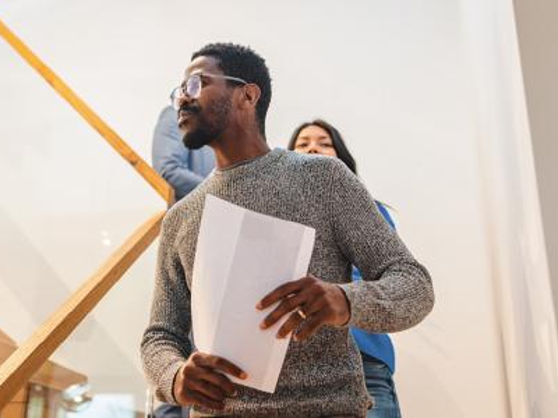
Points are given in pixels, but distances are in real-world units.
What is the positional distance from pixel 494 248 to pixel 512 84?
5.39 feet

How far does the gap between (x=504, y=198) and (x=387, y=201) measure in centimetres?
151

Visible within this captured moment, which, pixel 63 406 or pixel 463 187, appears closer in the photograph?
pixel 63 406

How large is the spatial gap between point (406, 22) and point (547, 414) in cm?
286

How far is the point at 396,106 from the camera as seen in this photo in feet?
11.4

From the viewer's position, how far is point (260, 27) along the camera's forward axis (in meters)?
3.86

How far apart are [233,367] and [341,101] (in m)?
2.84

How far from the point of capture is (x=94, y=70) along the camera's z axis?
4.04 metres

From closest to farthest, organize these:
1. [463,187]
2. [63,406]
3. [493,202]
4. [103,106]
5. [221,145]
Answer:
[221,145] → [63,406] → [493,202] → [463,187] → [103,106]

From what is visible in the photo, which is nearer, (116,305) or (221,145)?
(221,145)

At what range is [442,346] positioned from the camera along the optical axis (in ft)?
9.69

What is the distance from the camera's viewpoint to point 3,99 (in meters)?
2.69

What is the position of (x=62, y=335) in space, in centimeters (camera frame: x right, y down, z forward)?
(-61, 35, 183)

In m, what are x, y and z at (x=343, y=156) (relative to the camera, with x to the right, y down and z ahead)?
(0.21, -0.17, 2.23)

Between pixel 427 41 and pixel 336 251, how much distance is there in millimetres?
2715

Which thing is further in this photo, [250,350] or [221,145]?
[221,145]

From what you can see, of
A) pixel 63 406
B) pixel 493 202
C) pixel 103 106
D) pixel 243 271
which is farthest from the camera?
pixel 103 106

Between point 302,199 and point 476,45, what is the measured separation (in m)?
1.57

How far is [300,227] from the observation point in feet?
2.91

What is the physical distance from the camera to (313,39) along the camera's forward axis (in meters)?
3.76

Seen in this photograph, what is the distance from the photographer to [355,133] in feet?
11.4

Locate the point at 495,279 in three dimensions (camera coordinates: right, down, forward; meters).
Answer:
(0.88, 0.29, 2.79)

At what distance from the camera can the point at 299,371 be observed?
100 cm
